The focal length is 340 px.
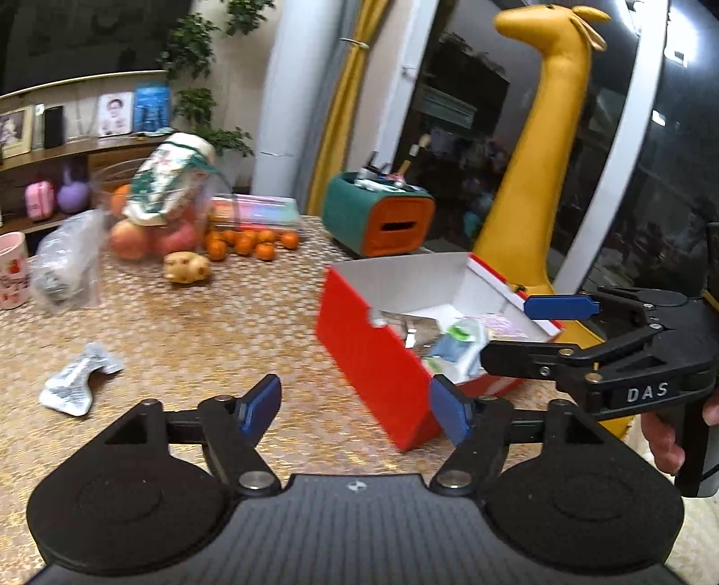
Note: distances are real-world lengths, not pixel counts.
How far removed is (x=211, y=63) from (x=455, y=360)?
5.911 ft

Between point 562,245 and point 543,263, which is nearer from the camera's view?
point 543,263

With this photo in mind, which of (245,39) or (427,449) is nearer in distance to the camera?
(427,449)

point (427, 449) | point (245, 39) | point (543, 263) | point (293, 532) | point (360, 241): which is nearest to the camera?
point (293, 532)

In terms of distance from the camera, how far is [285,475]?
278 mm

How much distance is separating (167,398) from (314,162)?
151.6cm

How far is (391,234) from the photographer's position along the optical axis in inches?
24.99

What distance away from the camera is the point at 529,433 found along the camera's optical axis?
0.083 m

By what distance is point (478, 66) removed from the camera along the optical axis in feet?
5.705

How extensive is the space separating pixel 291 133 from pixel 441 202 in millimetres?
1257

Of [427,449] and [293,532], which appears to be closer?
[293,532]

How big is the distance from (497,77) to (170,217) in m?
2.388

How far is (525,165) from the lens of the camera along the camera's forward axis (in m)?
0.624

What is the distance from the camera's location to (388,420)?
13.16 inches

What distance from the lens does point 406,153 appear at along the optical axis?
5.682 feet

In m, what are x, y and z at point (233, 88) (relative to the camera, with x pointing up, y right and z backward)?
(1.112, -0.645, -1.443)

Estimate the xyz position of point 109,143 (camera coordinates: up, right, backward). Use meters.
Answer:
(0.722, -1.143, -1.126)

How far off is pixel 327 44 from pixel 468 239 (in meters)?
1.814

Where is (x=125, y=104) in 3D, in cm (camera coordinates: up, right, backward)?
(101.8, -120.0, -122.5)

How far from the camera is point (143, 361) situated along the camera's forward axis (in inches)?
13.25

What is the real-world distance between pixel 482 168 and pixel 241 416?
2685mm

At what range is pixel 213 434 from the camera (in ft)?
0.250

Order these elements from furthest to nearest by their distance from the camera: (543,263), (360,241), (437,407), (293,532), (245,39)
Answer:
(245,39) → (543,263) → (360,241) → (437,407) → (293,532)
